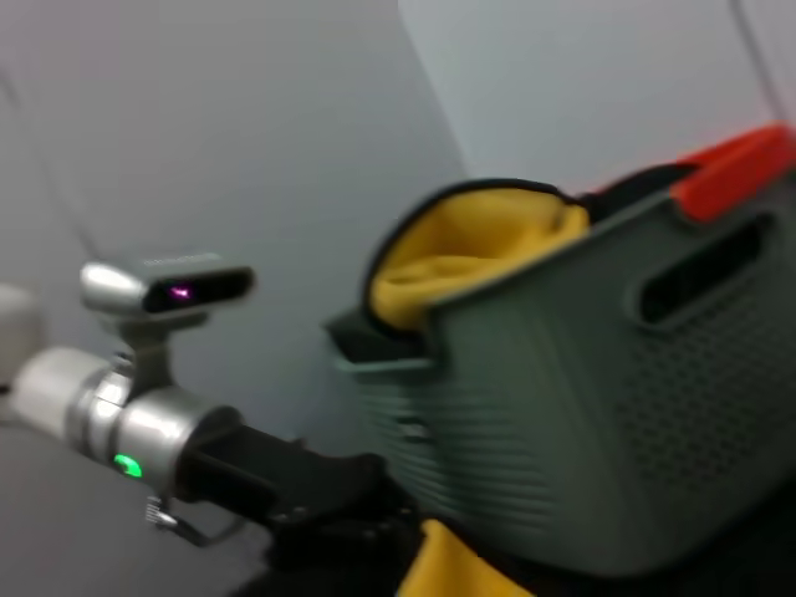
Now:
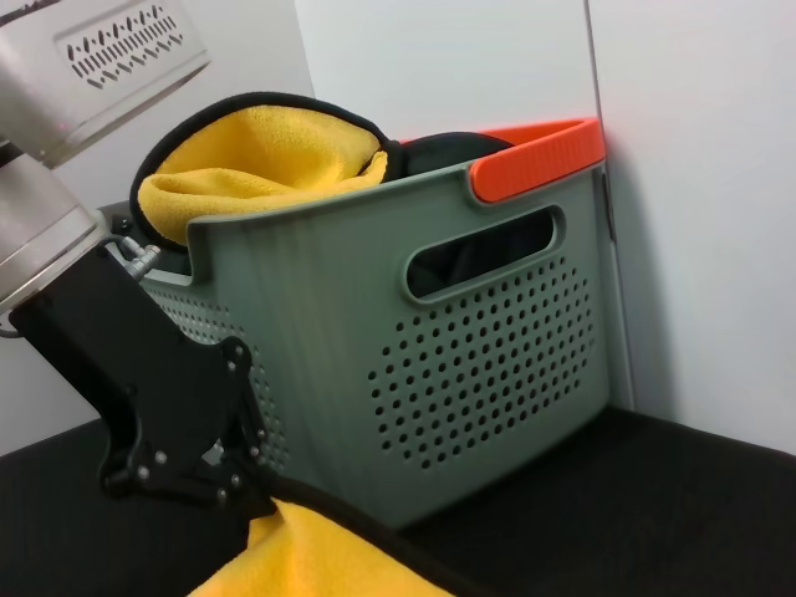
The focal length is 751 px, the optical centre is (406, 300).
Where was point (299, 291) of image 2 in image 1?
[538, 341]
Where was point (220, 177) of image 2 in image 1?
[436, 264]
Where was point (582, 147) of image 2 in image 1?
[777, 150]
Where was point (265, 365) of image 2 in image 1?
[514, 420]
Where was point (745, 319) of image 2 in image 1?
out of view
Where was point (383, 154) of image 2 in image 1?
[573, 208]
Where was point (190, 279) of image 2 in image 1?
[429, 359]
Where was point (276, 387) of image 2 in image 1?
[532, 437]
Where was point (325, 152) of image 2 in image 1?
[519, 220]
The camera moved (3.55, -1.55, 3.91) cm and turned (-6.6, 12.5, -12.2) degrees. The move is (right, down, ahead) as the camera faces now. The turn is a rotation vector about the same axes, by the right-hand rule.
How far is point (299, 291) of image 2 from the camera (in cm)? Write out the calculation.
Same point in image 1: (538, 341)
Lens distortion: small
Corrected for the turn = (538, 341) rotated by (6.6, -12.5, 12.2) degrees = (372, 264)
Parallax in x = 372 - 299 = 73 px
Pixels from centre = 372 - 406 = -34 px
Depth = (focal length × move right - pixels from centre × move ahead) / parallax = (751 × 3.55 - (-34) × 3.91) / 73 = (2666.05 - (-132.94)) / 73 = 2798.99 / 73 = 38.3 cm
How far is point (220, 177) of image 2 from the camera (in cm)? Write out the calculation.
Same point in image 1: (436, 264)
Lens distortion: small
Corrected for the turn = (436, 264) rotated by (6.6, -12.5, 12.2) degrees = (288, 165)
Parallax in x = 288 - 220 = 68 px
Pixels from centre = 288 - 406 = -118 px
Depth = (focal length × move right - pixels from centre × move ahead) / parallax = (751 × 3.55 - (-118) × 3.91) / 68 = (2666.05 - (-461.38)) / 68 = 3127.43 / 68 = 46.0 cm
